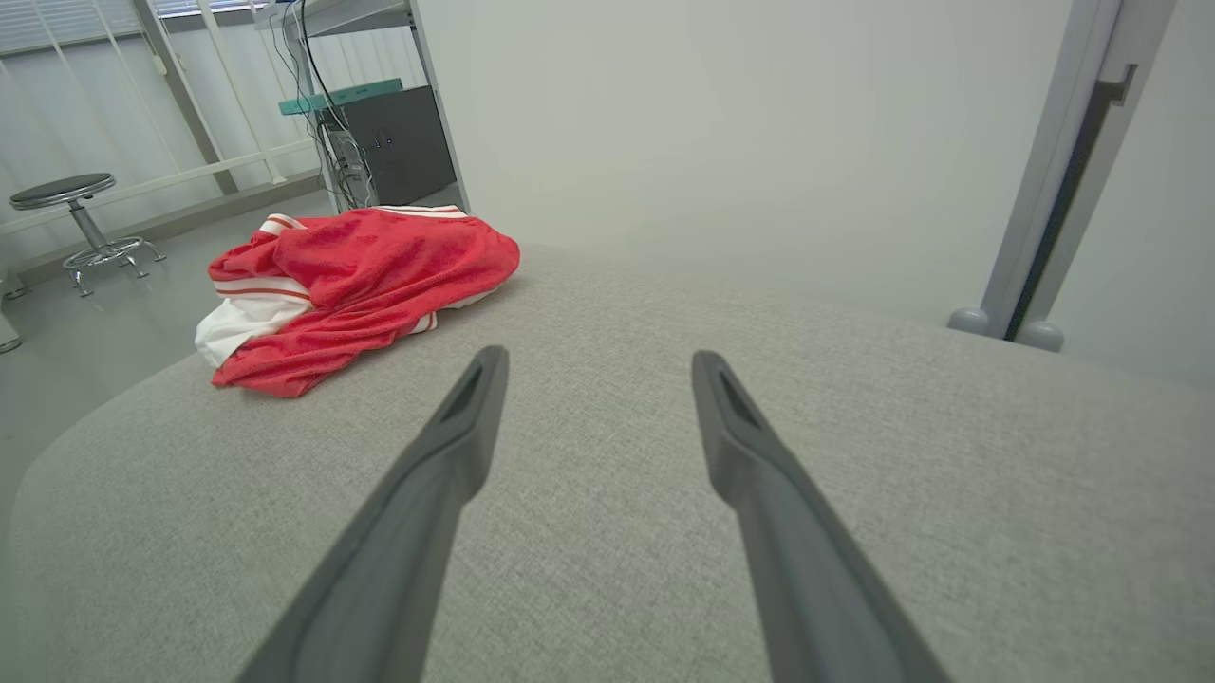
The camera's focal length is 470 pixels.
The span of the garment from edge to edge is 11.5 centimetres.
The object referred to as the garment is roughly 23.2 centimetres long.
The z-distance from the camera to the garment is 34.1 centimetres.
